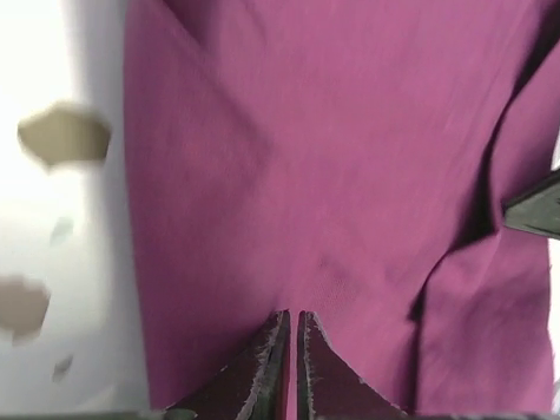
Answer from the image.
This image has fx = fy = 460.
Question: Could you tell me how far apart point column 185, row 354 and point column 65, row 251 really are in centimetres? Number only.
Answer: 4.6

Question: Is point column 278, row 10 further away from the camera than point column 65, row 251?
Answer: Yes

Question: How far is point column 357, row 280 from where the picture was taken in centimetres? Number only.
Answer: 19.4

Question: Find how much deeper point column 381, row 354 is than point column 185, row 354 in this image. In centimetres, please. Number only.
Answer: 8.7

